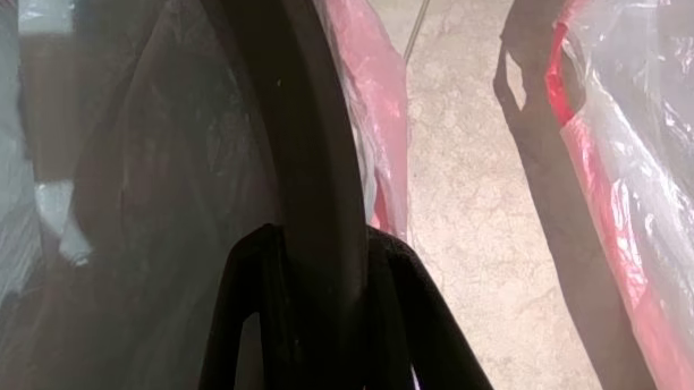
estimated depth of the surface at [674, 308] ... 33.5 centimetres
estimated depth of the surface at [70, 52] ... 12.4 centimetres
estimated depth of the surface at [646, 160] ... 34.3 centimetres
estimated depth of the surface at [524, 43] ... 41.9 centimetres
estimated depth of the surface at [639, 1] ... 34.7 centimetres
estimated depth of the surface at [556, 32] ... 35.6 centimetres
